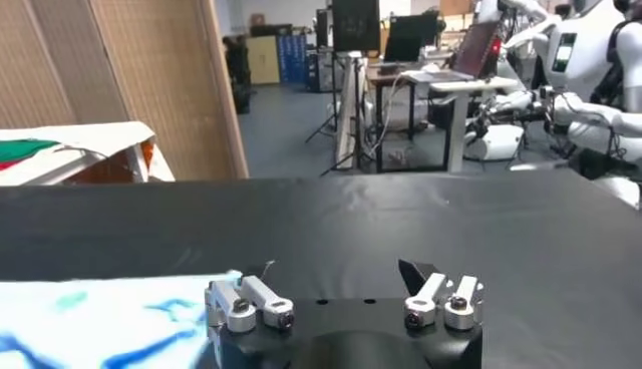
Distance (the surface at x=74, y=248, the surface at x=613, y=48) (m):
1.85
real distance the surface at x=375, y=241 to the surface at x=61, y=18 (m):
2.10
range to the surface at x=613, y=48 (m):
1.31
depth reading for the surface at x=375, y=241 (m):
0.43
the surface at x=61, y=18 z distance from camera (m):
1.67
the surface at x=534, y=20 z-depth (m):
2.28
